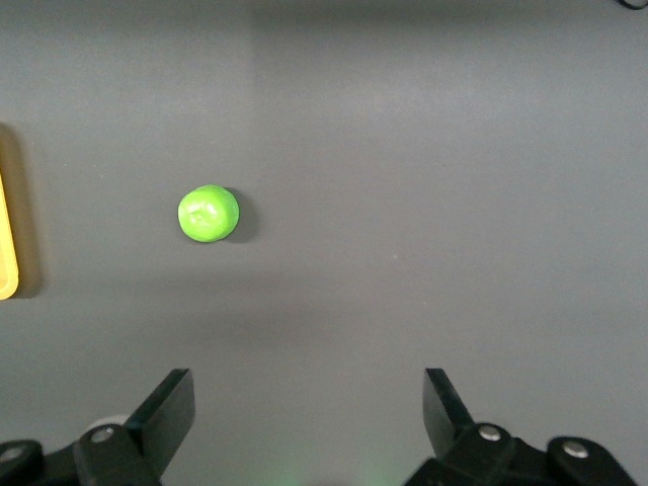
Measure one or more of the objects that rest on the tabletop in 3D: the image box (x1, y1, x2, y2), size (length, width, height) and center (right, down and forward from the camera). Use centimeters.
- green apple: [178, 184, 239, 242]; [7.1, 6.9, 6.8]; [-15.0, -4.2, 53.6] cm

